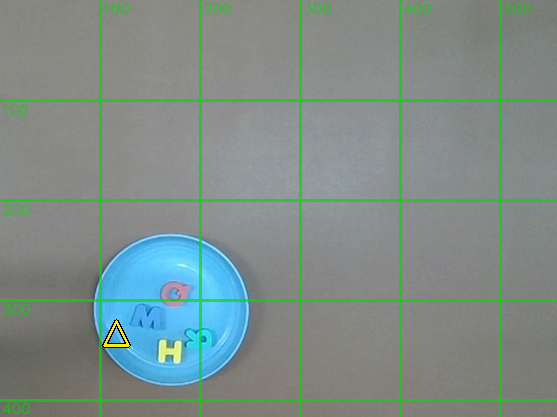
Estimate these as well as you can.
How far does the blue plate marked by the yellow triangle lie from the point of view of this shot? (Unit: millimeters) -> Along the camera's viewing axis, the blue plate marked by the yellow triangle is 607 millimetres out.
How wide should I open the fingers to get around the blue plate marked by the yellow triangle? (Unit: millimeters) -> The real width of the blue plate marked by the yellow triangle is roughly 198 millimetres.
